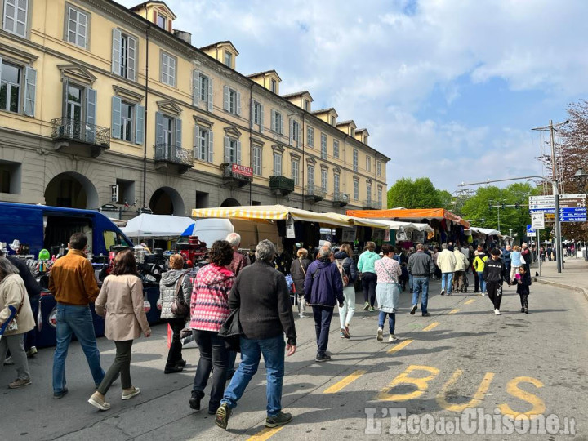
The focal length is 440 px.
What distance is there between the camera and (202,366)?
4.61 metres

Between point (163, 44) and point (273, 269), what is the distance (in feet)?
80.4

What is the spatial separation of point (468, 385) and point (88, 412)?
14.1ft

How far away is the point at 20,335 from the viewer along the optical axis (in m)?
5.41

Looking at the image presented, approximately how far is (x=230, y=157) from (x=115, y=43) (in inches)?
406

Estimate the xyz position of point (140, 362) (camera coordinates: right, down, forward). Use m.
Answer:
(-2.34, 2.15, 6.75)

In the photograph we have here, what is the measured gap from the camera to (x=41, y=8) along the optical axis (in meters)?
19.0

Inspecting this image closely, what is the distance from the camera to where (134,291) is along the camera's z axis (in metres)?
4.84

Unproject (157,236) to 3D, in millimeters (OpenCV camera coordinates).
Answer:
(-5162, 601, 16766)

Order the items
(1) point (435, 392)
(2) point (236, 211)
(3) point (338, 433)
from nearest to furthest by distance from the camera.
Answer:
(3) point (338, 433)
(1) point (435, 392)
(2) point (236, 211)

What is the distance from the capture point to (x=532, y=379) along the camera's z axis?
18.2 feet

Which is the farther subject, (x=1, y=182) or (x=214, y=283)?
(x=1, y=182)

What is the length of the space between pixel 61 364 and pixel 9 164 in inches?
663

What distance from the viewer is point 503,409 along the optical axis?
14.9ft

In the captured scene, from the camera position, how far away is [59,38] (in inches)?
778

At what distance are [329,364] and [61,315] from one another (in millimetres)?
3602

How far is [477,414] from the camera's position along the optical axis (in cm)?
442

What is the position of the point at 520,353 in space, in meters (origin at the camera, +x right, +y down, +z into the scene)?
(3.53, 2.07, 6.93)

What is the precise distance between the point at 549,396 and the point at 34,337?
7.63m

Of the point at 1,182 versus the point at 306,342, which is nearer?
the point at 306,342

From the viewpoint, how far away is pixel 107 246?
35.7 ft

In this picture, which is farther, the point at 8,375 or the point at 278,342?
the point at 8,375

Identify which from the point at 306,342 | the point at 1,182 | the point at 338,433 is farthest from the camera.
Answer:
the point at 1,182
